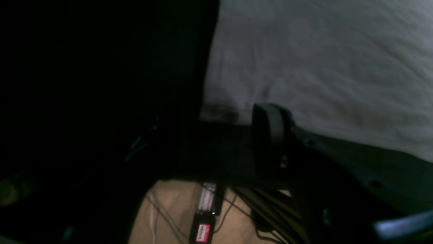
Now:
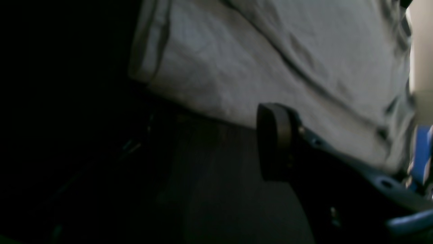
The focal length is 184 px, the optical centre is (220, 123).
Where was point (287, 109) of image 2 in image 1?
on the gripper
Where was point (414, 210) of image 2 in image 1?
on the gripper
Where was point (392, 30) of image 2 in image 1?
out of view
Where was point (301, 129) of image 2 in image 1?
on the gripper
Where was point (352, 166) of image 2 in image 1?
on the gripper
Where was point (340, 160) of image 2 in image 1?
on the gripper
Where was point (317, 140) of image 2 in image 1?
on the gripper
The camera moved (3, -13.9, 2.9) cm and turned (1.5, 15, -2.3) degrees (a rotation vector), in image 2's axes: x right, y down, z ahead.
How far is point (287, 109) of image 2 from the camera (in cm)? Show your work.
In image 1: it moves with the camera, so can't triangulate
Depth: about 8.9 cm
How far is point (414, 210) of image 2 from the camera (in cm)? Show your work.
In image 1: it moves with the camera, so can't triangulate
Depth: about 4.5 cm
